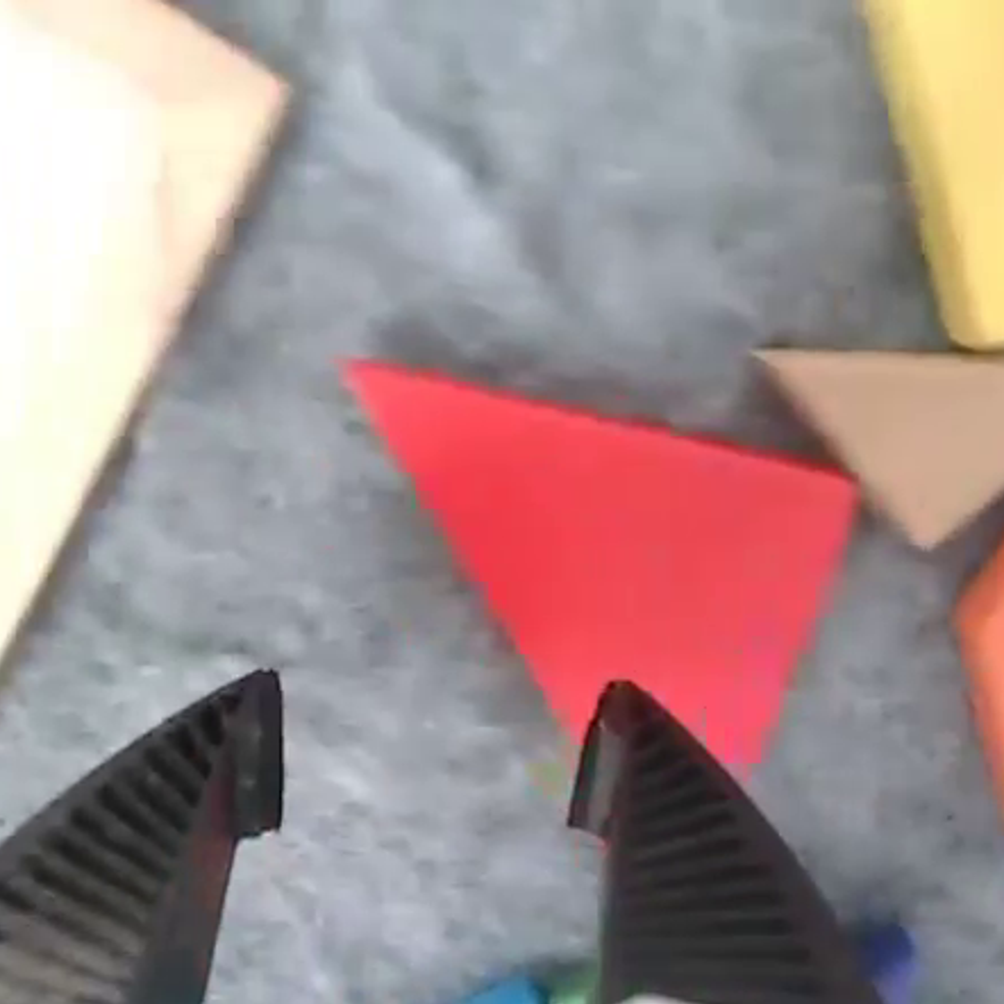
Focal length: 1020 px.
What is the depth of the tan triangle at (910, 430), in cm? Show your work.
Actual size ~ 2.3 cm
Edges: (908, 534), (913, 352)
Size in the image = sqrt((913 - 908)**2 + (534 - 352)**2) = 182 px
Depth = focal length * actual size / size in the image = 1020 * 2.3 / 182 = 12.9 cm
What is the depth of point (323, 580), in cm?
14.5
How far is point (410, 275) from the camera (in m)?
0.132
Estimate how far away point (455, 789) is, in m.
0.154
